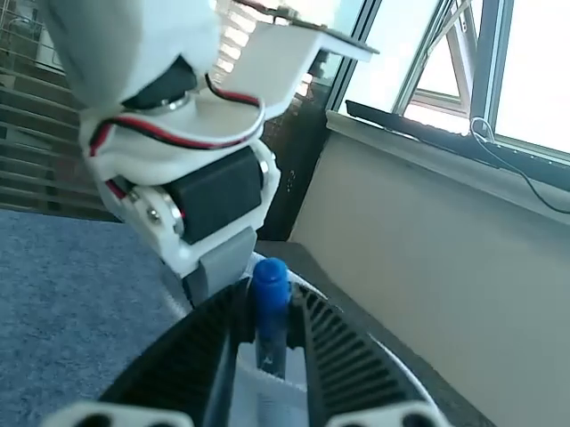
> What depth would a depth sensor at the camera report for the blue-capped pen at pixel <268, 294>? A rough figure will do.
~116 millimeters
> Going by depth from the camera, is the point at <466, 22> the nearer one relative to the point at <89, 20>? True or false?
false
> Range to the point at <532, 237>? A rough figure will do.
~456 millimeters
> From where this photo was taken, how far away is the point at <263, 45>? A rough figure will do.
~151 millimeters
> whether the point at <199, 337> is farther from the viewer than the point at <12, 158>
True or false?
false
